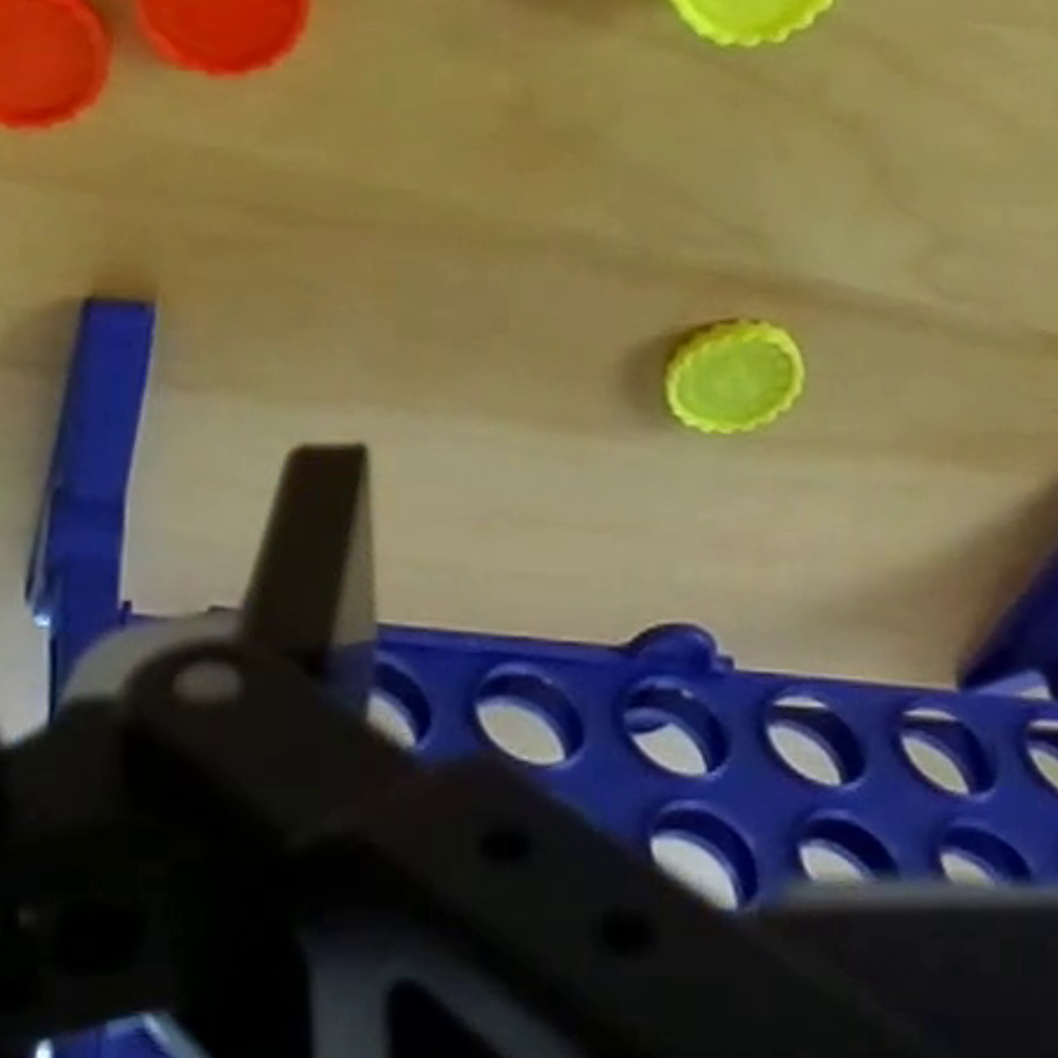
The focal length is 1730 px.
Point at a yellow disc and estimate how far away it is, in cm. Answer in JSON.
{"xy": [734, 368], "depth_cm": 39.7}
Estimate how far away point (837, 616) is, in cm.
47.6
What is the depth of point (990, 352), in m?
0.41
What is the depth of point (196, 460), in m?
0.40
